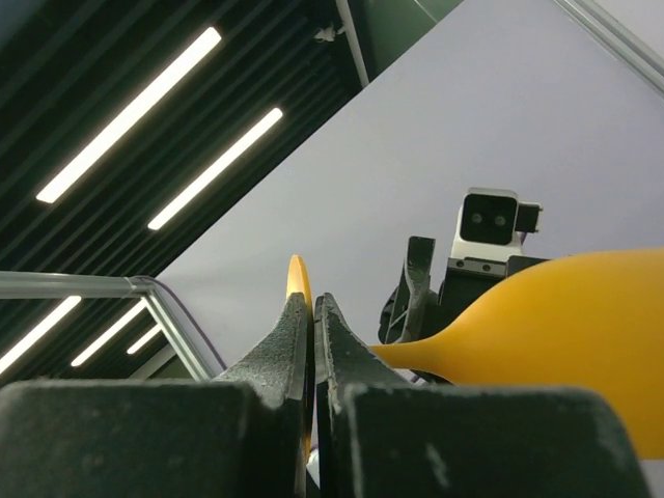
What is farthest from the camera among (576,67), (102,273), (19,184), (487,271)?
(102,273)

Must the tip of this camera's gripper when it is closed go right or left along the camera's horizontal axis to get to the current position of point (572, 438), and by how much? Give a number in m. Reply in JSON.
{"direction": "right", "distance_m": 0.024}

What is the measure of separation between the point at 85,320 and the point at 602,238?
337.1 cm

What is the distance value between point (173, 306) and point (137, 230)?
6.964ft

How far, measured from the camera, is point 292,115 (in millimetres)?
2994

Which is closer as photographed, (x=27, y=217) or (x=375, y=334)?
(x=375, y=334)

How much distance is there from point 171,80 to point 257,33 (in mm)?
501

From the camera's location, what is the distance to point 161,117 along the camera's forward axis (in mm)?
2238

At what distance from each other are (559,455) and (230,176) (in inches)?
125.04

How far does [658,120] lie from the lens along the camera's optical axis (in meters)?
0.797

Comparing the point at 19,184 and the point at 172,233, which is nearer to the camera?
the point at 19,184

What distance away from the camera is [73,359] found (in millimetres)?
3495

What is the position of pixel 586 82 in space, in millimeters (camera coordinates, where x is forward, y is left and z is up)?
(827, -463, 303)

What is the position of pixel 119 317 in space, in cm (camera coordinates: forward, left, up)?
(342.8, 165.4, -53.7)

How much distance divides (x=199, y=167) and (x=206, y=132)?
0.936 ft

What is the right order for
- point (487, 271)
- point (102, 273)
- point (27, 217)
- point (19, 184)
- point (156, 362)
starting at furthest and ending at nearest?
point (156, 362) → point (102, 273) → point (27, 217) → point (19, 184) → point (487, 271)

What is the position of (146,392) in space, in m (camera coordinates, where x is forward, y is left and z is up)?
(0.034, 0.014, -0.011)

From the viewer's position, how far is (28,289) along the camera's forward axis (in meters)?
0.665

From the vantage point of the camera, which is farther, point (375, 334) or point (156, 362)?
point (156, 362)

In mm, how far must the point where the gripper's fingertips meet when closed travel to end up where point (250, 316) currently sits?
814

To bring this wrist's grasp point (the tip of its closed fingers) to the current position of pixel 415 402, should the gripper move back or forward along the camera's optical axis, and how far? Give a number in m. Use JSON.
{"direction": "back", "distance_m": 0.115}

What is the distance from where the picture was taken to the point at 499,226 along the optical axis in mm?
364

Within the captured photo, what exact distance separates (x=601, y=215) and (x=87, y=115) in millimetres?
1984

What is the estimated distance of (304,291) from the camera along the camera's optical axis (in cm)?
14.2

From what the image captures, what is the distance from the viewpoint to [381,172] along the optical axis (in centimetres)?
89.8

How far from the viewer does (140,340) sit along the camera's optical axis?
12.426ft

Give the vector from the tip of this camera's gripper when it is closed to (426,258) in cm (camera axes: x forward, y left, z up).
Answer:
(19.3, -7.8, 1.0)
